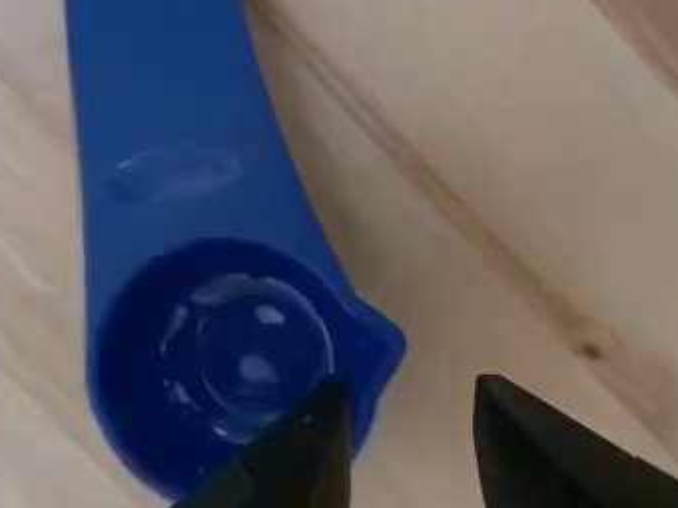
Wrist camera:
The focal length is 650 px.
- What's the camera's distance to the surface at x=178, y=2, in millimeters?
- approx. 126mm
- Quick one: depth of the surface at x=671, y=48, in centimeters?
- approx. 12.5cm
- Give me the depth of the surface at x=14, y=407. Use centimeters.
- approx. 15.2cm
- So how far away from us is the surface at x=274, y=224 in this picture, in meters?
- approx. 0.121m
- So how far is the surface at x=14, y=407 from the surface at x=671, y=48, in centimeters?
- approx. 16.2cm
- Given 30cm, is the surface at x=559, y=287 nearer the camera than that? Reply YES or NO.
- YES
